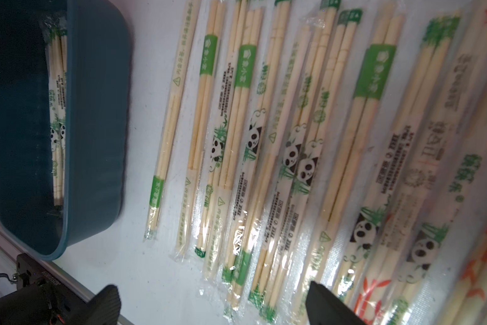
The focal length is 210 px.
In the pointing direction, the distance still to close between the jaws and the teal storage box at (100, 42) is 5.4 inches.
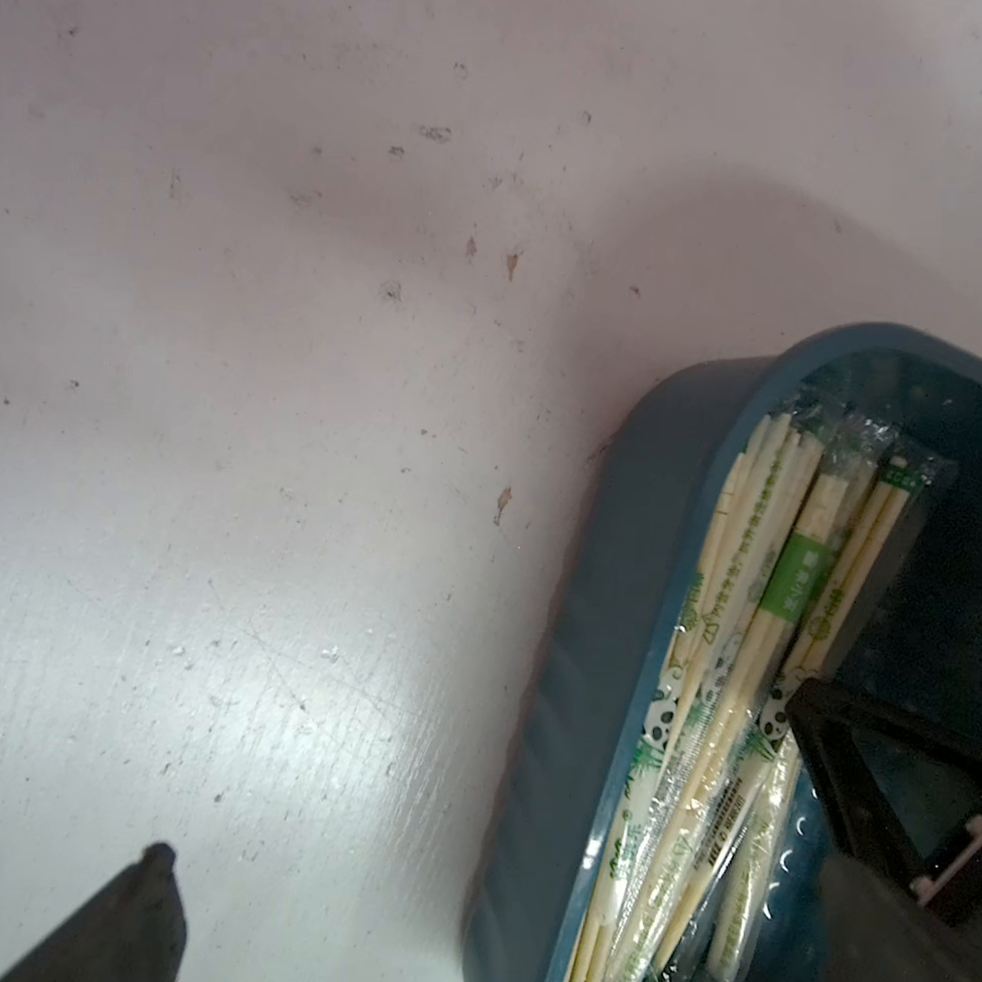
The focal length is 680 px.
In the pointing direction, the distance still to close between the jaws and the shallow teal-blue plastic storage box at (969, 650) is 5.2 inches.
